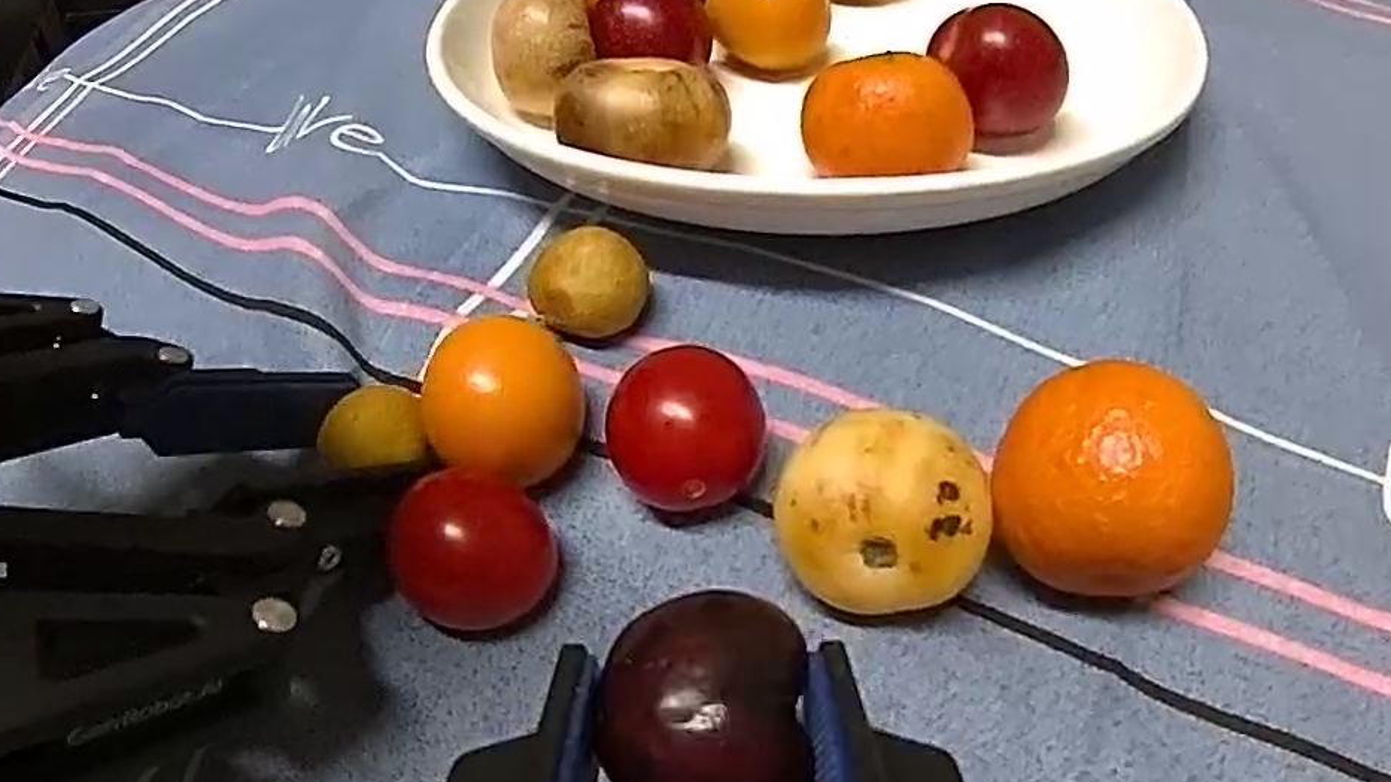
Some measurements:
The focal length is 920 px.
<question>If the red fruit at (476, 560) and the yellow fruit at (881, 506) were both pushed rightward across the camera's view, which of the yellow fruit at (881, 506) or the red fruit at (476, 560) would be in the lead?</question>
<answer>the yellow fruit</answer>
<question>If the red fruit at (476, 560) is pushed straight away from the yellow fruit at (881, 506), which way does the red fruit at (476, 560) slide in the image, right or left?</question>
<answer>left</answer>
